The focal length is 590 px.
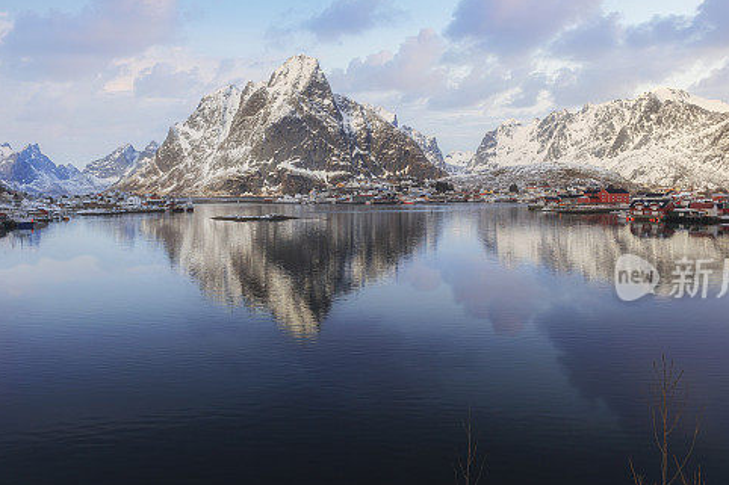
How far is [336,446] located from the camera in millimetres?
22747

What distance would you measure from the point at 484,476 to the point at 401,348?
1658cm

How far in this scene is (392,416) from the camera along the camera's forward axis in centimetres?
2582

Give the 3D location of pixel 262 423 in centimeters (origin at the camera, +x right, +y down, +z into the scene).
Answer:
(-444, 793, 2492)

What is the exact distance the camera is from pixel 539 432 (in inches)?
947

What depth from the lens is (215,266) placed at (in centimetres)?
7662

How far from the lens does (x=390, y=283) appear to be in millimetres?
62094

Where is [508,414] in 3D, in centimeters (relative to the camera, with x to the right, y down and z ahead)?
(638, 772, 2588)

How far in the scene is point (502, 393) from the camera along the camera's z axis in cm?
2851

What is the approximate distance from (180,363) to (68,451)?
11512 mm

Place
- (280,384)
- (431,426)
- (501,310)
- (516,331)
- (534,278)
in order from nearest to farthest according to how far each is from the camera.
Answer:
(431,426)
(280,384)
(516,331)
(501,310)
(534,278)

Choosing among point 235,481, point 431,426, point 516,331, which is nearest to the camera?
point 235,481

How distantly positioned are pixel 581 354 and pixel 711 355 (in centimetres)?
750

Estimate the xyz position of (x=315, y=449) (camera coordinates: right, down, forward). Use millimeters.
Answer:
(-1931, 8155, 22466)

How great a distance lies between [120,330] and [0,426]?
18.2 metres

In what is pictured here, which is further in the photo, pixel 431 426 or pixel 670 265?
pixel 670 265

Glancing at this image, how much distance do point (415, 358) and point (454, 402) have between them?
23.6 ft

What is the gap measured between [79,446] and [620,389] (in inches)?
984

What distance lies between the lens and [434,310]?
158ft

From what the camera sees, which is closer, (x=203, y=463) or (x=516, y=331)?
(x=203, y=463)

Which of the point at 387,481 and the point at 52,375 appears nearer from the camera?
the point at 387,481

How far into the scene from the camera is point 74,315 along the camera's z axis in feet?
156

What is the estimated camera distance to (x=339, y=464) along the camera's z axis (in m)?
21.2
